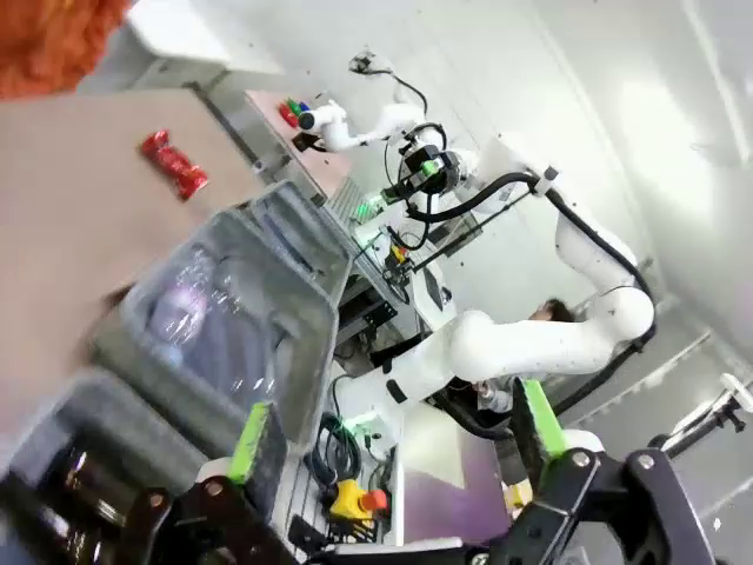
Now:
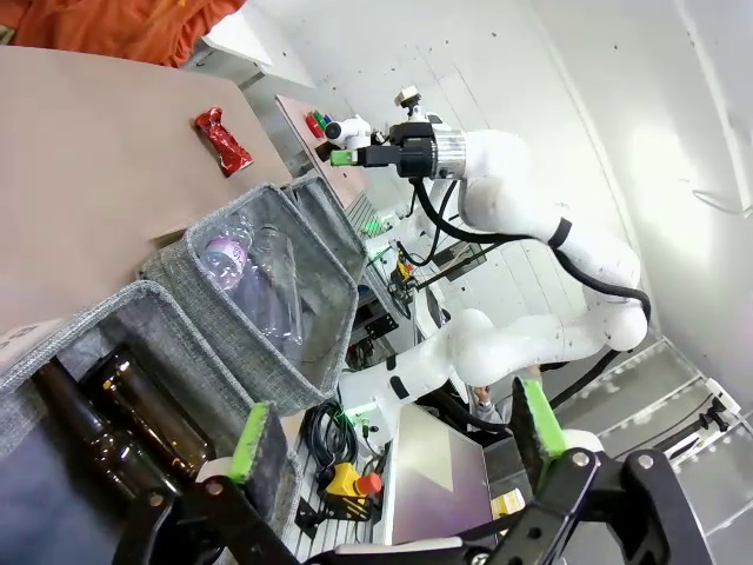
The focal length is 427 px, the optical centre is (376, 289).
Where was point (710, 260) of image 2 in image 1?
[711, 215]
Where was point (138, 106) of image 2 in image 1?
[77, 145]
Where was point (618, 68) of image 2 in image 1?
[599, 25]
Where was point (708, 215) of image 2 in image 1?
[707, 169]
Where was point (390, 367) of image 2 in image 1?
[386, 371]
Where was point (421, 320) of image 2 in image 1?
[421, 305]
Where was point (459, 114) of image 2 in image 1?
[439, 86]
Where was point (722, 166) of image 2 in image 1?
[717, 119]
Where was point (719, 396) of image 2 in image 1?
[734, 393]
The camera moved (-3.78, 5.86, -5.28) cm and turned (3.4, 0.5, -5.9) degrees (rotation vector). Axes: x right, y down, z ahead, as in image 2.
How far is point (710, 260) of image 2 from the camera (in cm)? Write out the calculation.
Same point in image 1: (711, 215)
Lens distortion: too large to triangulate
Depth ≈ 211.9 cm
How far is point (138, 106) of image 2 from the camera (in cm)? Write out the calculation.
Same point in image 1: (77, 145)
Lens distortion: too large to triangulate
Depth ≈ 50.4 cm
